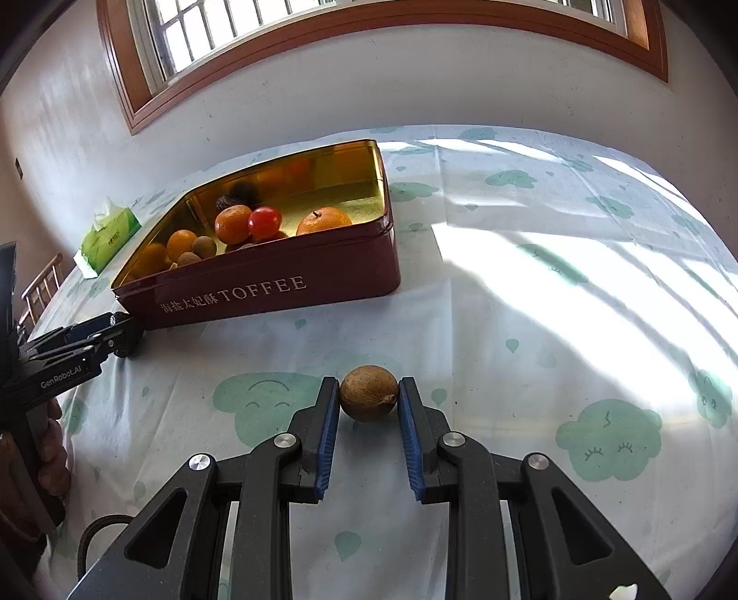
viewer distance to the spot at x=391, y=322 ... 15.9 cm.
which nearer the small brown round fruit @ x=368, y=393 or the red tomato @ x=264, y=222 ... The small brown round fruit.
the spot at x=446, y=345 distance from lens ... 14.2 cm.
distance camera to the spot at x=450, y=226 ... 21.3 cm.
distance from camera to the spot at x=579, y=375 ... 11.3 cm.
